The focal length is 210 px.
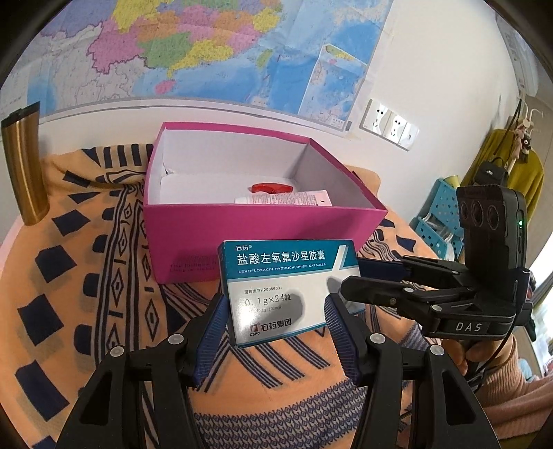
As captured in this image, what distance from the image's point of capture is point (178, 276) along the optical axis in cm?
20.6

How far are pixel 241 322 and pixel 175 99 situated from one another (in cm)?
38.4

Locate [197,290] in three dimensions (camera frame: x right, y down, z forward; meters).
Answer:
(-0.086, 0.051, 0.216)

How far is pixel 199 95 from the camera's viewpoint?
29.9cm

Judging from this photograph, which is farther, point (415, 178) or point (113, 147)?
point (415, 178)

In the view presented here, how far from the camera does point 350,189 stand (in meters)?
0.326

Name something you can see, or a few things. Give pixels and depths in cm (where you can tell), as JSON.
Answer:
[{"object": "patterned cloth", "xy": [86, 276]}, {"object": "medicine carton", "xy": [289, 287], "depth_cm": 13.6}, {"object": "brass-coloured tumbler", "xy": [22, 166]}, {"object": "pink box", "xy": [263, 225], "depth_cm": 19.5}]

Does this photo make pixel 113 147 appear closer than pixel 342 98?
Yes

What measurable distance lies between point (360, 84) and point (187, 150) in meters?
0.408

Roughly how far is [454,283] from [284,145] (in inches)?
14.64

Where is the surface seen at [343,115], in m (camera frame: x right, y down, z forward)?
(0.156, -0.301, 0.418)

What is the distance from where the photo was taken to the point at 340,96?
0.382m

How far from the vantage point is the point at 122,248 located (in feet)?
0.710

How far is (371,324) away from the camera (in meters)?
0.244

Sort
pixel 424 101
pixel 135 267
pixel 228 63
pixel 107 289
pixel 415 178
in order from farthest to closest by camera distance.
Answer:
1. pixel 415 178
2. pixel 424 101
3. pixel 228 63
4. pixel 135 267
5. pixel 107 289

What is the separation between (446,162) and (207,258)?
99.8 cm

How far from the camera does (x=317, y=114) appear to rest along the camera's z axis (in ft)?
1.322

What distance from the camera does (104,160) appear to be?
268 millimetres
